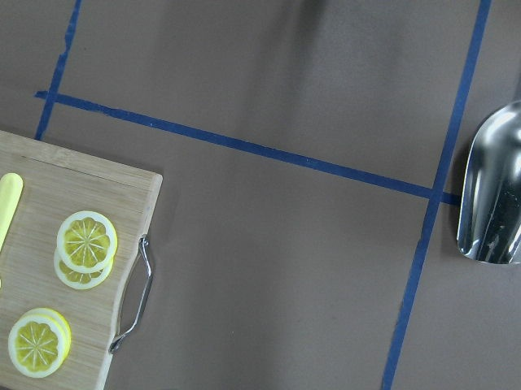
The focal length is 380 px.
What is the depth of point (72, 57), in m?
0.396
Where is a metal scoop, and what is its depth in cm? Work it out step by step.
Location: (489, 227)
Opposite edges: (489, 117), (489, 262)
Apparent size = 262 - 117 = 145 px
True size ~ 13.0 cm
Depth = focal length * true size / apparent size = 380 * 13.0 / 145 = 34.1 cm
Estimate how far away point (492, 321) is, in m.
0.350
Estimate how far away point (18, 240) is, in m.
0.372
